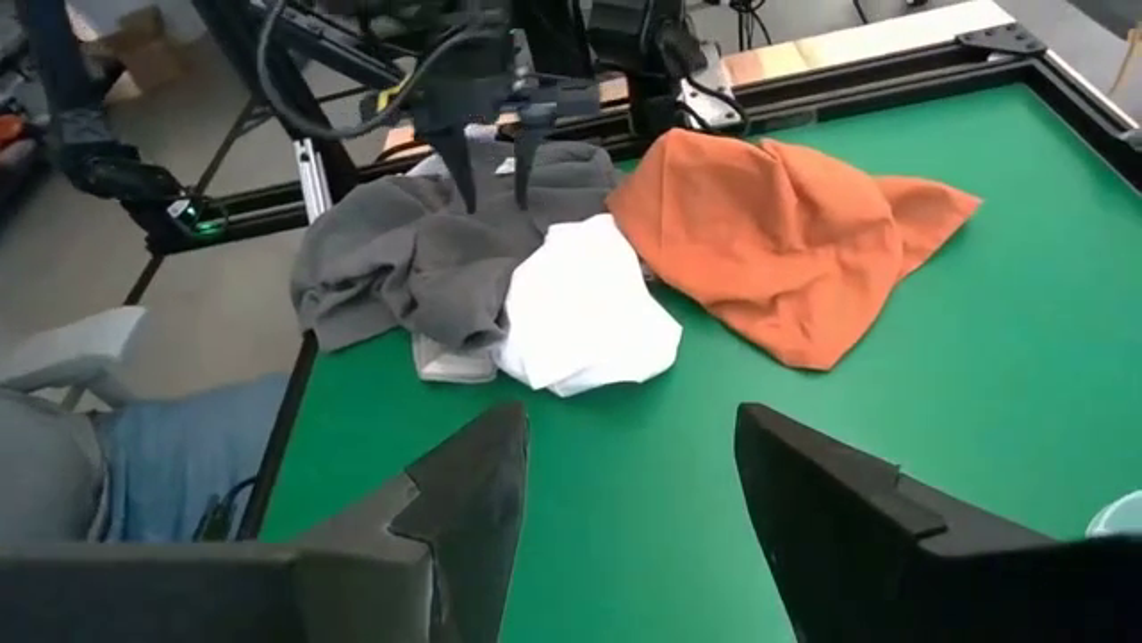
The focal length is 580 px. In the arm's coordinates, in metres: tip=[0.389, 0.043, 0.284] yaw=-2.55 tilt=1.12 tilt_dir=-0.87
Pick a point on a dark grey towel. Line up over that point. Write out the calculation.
Dark grey towel: at (405, 261)
Where the gripper would land: below the picture
Offset right in the picture: about -0.210 m
Offset up in the picture: about 0.322 m
Picture right, in the arm's axes = (cos(yaw), sin(yaw)) = (cos(-2.55), sin(-2.55)) = (-0.830, -0.558)
Picture up, in the arm's axes = (-sin(yaw), cos(yaw)) = (0.558, -0.830)
Move = offset right * picture right + offset up * picture up = -0.210 * (-0.830, -0.558) + 0.322 * (0.558, -0.830) = (0.354, -0.150) m
Target = tip + move = (0.389, 0.043) + (0.354, -0.150) = (0.743, -0.107) m
Distance to move = sqrt(0.354^2 + (-0.150)^2) = 0.384 m
Lined up before the move (within 0.02 m)? 0.384 >= 0.02, so no
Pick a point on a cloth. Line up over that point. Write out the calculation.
Cloth: at (593, 336)
Where the gripper would land: below the picture
Offset right in the picture: about -0.050 m
Offset up in the picture: about 0.228 m
Picture right, in the arm's axes = (cos(yaw), sin(yaw)) = (cos(-2.55), sin(-2.55)) = (-0.830, -0.558)
Picture up, in the arm's axes = (-sin(yaw), cos(yaw)) = (0.558, -0.830)
Move = offset right * picture right + offset up * picture up = -0.050 * (-0.830, -0.558) + 0.228 * (0.558, -0.830) = (0.169, -0.161) m
Target = tip + move = (0.389, 0.043) + (0.169, -0.161) = (0.558, -0.118) m
Distance to move = sqrt(0.169^2 + (-0.161)^2) = 0.233 m
Lined up before the move (within 0.02 m)? 0.233 >= 0.02, so no
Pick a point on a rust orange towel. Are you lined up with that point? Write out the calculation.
Rust orange towel: at (782, 234)
Where the gripper would land: below the picture
Offset right in the picture: about 0.106 m
Offset up in the picture: about 0.314 m
Picture right, in the arm's axes = (cos(yaw), sin(yaw)) = (cos(-2.55), sin(-2.55)) = (-0.830, -0.558)
Picture up, in the arm's axes = (-sin(yaw), cos(yaw)) = (0.558, -0.830)
Move = offset right * picture right + offset up * picture up = 0.106 * (-0.830, -0.558) + 0.314 * (0.558, -0.830) = (0.087, -0.320) m
Target = tip + move = (0.389, 0.043) + (0.087, -0.320) = (0.476, -0.277) m
Distance to move = sqrt(0.087^2 + (-0.320)^2) = 0.332 m
Lined up (within 0.02 m)? 0.332 >= 0.02, so no
